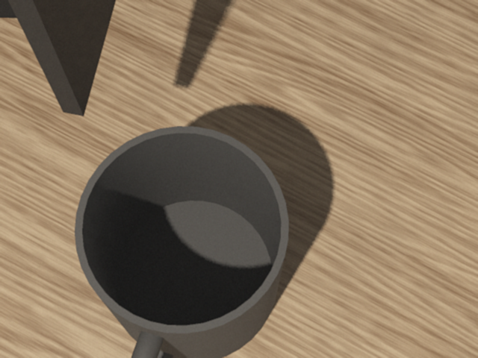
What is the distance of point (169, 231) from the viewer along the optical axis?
46.8 centimetres

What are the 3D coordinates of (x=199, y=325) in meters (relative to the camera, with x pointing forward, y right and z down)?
(0.354, -0.015, 0.056)

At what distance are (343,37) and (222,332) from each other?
20.3cm

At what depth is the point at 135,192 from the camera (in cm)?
42.6

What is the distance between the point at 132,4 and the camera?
0.511 metres

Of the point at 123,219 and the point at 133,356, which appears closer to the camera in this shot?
the point at 133,356

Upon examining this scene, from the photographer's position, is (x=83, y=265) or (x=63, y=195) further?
(x=63, y=195)

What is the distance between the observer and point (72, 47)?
31.2 centimetres

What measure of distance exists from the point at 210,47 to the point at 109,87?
5.9 cm

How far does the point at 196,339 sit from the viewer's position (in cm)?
37.3

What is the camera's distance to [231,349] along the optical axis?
0.437m

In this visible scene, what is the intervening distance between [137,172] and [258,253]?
90 mm

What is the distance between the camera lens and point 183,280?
0.460m

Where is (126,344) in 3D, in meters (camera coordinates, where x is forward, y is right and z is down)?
(0.455, -0.055, 0.082)

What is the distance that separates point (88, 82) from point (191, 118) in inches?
5.93

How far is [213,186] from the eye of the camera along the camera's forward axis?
0.444 meters

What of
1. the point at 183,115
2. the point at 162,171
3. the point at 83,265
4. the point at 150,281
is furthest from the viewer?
the point at 183,115

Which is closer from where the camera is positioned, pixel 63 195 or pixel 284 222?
pixel 284 222

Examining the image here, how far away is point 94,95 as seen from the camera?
1.623ft

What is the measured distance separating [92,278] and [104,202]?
47 mm

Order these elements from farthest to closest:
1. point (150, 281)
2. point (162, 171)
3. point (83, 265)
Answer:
point (150, 281), point (162, 171), point (83, 265)

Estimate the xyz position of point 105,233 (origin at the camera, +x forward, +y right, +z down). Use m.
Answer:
(0.420, -0.061, 0.025)

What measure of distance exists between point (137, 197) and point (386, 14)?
0.180 meters
